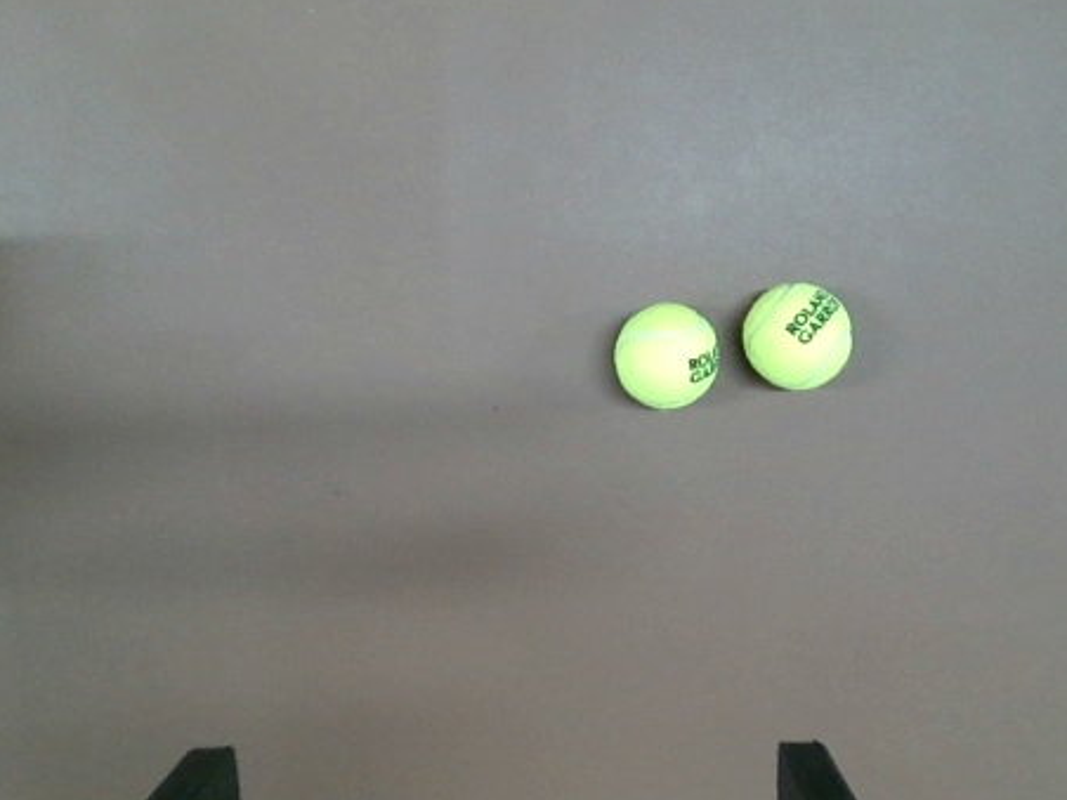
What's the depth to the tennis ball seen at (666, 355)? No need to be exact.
The distance from the camera to the tennis ball seen at (666, 355) is 57 cm.
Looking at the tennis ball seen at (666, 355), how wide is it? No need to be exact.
The width of the tennis ball seen at (666, 355) is 7 cm.
